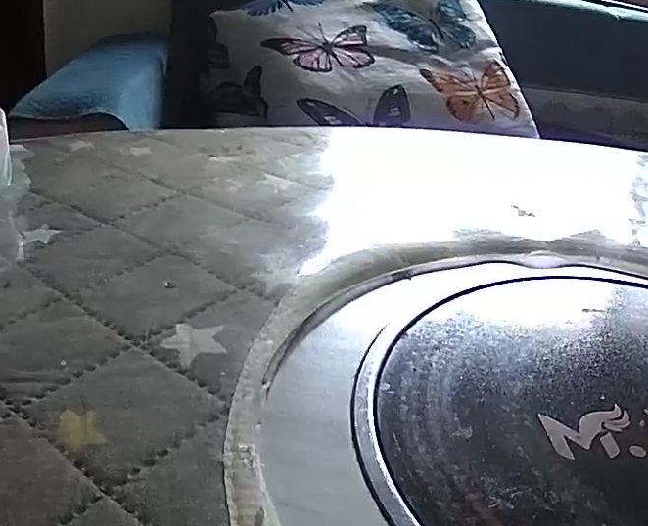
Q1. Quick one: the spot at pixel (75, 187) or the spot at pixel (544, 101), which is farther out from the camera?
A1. spot at pixel (544, 101)

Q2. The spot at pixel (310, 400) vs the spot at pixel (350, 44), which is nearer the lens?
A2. spot at pixel (310, 400)

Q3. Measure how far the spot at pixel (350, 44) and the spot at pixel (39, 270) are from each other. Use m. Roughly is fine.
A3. 1.26

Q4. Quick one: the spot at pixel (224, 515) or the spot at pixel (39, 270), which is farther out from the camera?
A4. spot at pixel (39, 270)

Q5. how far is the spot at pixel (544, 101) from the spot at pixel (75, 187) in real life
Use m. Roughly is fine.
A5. 1.58

